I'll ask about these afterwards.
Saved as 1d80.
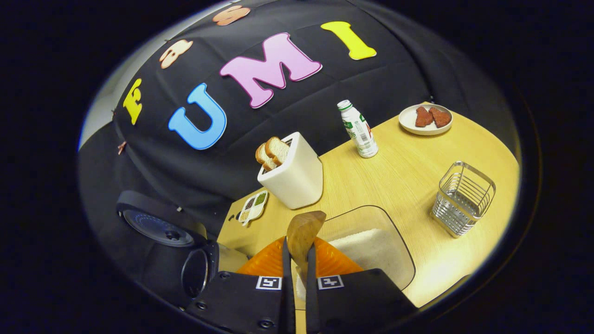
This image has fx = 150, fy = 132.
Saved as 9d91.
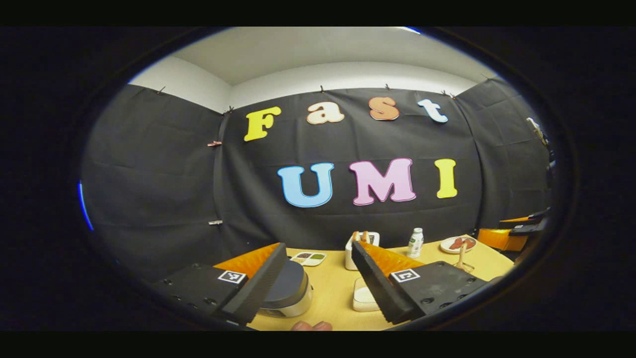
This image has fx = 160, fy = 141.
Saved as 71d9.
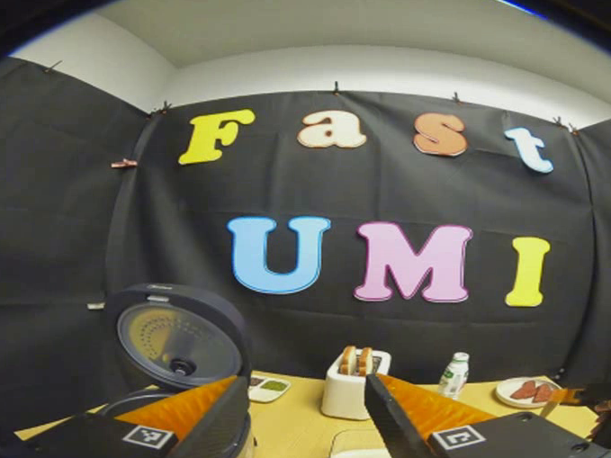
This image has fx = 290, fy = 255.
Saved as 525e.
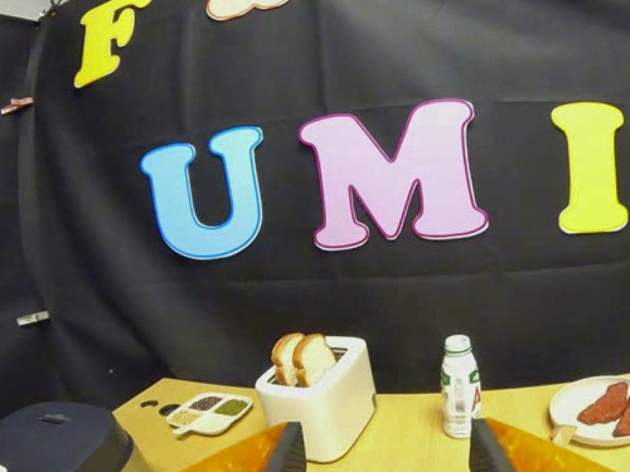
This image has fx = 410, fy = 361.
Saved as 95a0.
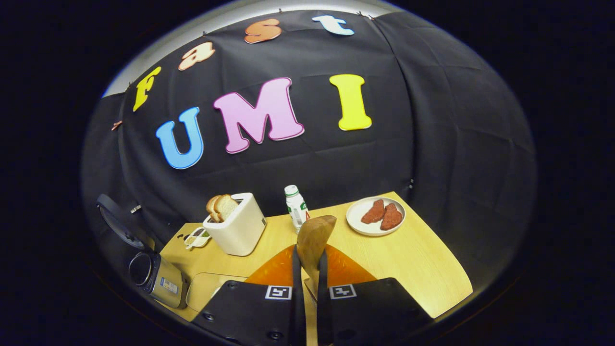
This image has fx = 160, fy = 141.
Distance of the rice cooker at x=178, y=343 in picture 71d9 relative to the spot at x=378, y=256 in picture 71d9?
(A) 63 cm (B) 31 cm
A
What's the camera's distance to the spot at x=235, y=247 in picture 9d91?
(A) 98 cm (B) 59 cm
A
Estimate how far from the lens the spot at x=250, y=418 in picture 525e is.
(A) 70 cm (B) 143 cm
A
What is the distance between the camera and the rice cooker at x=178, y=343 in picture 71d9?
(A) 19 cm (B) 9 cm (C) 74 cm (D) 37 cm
D
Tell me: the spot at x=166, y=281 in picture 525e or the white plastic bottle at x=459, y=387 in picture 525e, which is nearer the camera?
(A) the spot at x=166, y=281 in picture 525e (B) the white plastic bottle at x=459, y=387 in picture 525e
B
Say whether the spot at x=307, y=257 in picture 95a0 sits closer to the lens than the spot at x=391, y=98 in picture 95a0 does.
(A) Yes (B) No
A
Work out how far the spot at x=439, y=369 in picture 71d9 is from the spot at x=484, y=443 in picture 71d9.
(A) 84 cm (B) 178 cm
A
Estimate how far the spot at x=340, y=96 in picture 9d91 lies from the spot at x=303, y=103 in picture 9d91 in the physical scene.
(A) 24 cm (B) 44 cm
A
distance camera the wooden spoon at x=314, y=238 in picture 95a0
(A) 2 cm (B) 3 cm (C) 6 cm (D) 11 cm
D
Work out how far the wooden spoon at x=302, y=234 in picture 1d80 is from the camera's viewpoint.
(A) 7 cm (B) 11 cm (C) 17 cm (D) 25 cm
B
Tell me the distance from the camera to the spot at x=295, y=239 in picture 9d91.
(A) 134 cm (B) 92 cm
B
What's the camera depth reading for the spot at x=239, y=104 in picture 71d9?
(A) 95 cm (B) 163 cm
A
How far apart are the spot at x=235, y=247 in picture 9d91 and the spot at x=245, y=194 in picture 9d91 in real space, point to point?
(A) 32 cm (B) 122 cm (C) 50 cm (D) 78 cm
C
